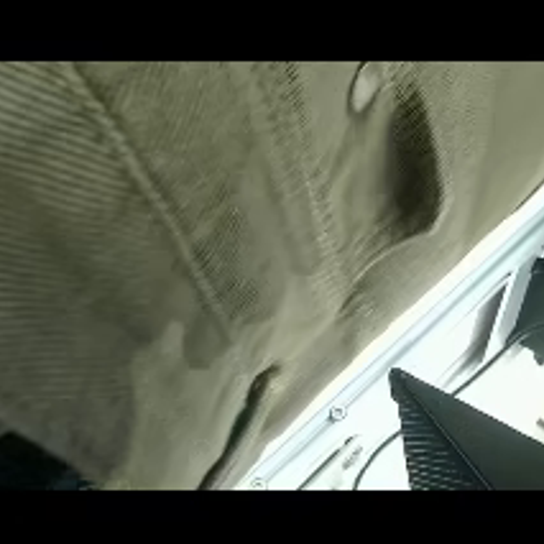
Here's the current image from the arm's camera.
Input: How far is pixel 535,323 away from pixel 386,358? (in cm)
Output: Best guess: 19.9 centimeters.
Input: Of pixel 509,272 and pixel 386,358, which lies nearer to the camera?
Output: It's pixel 386,358.
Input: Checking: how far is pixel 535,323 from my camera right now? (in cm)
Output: Approximately 55.8 centimeters.
